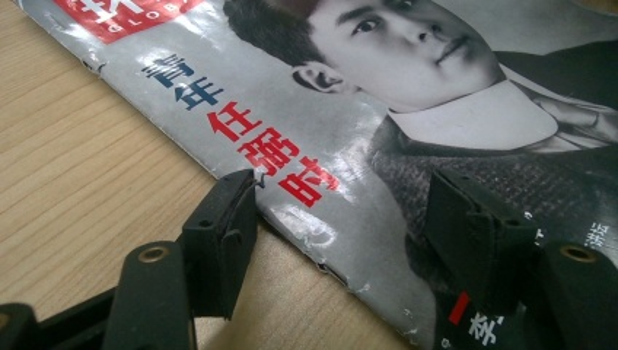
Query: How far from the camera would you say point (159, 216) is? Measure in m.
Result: 0.109 meters
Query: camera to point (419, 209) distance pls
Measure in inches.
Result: 3.9 inches
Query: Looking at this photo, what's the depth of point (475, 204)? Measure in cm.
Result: 7.3 centimeters
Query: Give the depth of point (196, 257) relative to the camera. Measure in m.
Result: 0.066 meters
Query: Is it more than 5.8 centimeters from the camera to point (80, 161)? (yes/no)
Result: yes
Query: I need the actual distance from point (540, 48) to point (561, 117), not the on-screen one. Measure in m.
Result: 0.045 meters
